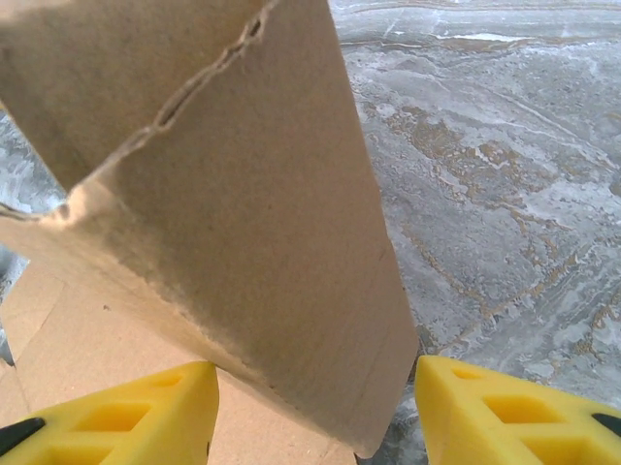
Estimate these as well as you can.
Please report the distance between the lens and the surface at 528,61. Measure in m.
0.264 meters

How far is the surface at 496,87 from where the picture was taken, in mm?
264 millimeters

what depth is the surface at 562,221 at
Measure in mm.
208 millimeters

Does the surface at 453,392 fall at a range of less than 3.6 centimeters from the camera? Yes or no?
No

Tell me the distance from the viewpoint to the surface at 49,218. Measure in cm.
4.6 centimeters

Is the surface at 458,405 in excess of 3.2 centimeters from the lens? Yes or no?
Yes

